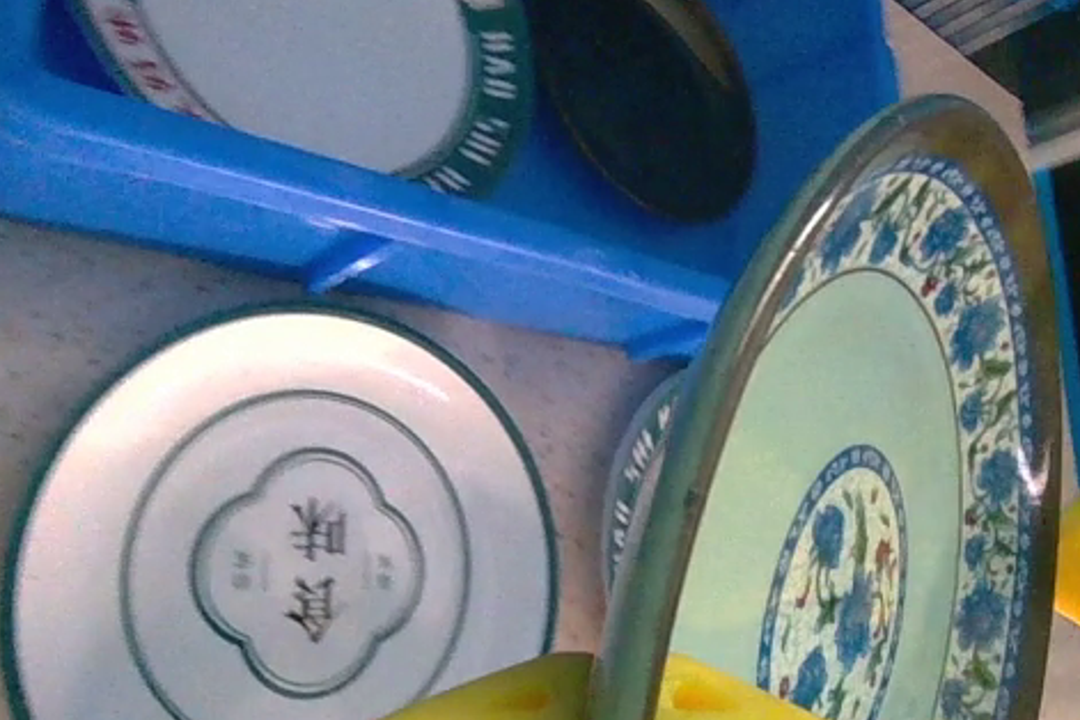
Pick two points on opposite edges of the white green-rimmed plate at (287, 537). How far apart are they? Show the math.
Physical size ≈ 17.3 cm
Opposite edges: (12, 701), (501, 411)
Size in pixels = √((501 - 12)² + (701 - 411)²) = 569 px
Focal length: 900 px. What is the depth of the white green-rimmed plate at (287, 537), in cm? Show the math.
Distance from the camera = focal length × physical size / size in pixels = 900 × 17.3 / 569 = 27.4 cm
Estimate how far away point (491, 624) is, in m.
0.326
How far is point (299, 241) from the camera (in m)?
0.263
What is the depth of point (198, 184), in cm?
20.1
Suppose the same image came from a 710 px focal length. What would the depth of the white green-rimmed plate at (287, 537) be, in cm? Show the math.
Distance from the camera = focal length × physical size / size in pixels = 710 × 17.3 / 569 = 21.6 cm
